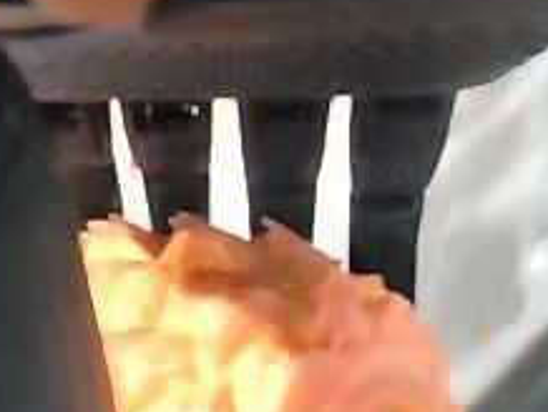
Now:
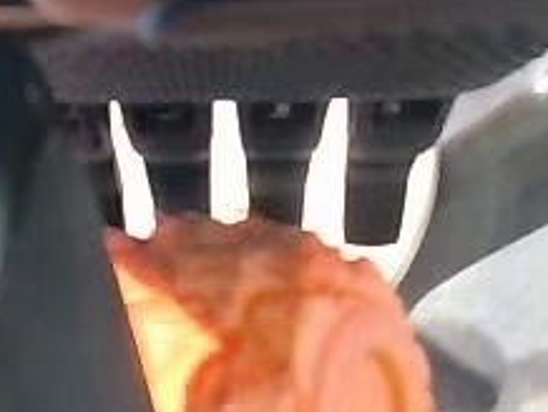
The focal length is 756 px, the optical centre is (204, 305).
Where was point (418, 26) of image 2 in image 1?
on the gripper
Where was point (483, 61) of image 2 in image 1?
on the gripper
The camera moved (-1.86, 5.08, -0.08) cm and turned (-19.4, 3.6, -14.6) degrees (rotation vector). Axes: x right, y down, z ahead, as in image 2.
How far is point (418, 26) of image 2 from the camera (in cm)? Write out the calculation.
Same point in image 1: it moves with the camera, so can't triangulate
Estimated depth ≈ 6.1 cm
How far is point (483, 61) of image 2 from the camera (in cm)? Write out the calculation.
Same point in image 1: it moves with the camera, so can't triangulate
Estimated depth ≈ 7.2 cm
